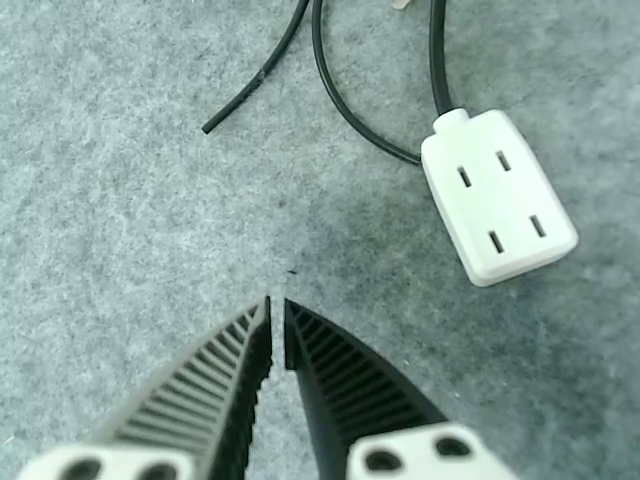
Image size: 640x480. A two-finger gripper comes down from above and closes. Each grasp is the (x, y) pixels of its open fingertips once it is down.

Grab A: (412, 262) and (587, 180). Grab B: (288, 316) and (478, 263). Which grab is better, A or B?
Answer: A

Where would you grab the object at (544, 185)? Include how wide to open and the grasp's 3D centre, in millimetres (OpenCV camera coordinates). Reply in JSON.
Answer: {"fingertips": [[410, 234], [572, 168]], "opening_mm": 54, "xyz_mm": [56, -12, 148]}

